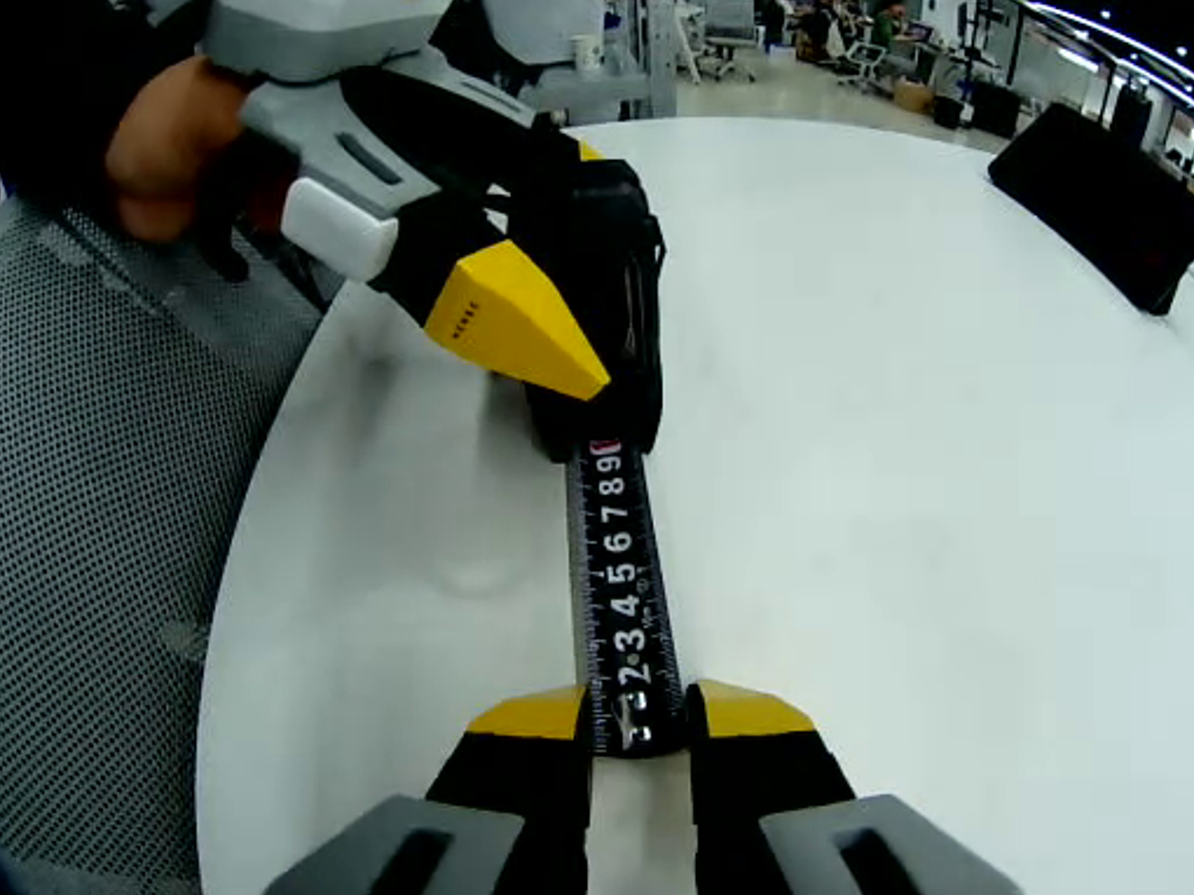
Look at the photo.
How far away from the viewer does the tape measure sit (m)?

0.121 metres

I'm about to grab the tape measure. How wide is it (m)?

0.024 metres

